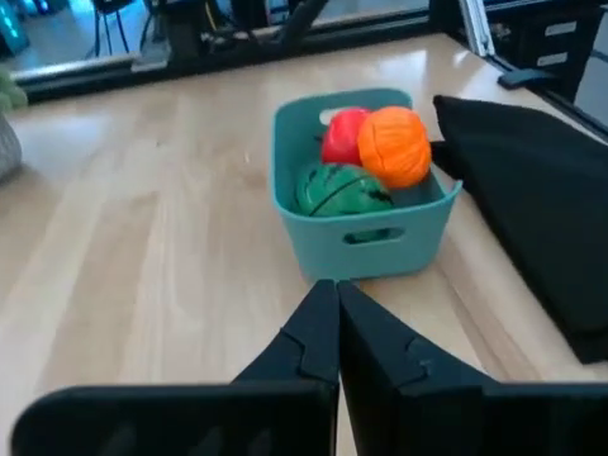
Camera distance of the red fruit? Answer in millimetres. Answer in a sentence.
The distance between the camera and the red fruit comes out to 283 mm.
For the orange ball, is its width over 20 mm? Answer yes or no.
yes
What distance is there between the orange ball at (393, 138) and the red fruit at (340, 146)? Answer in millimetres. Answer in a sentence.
The 3D distance between the orange ball at (393, 138) and the red fruit at (340, 146) comes to 47 mm.
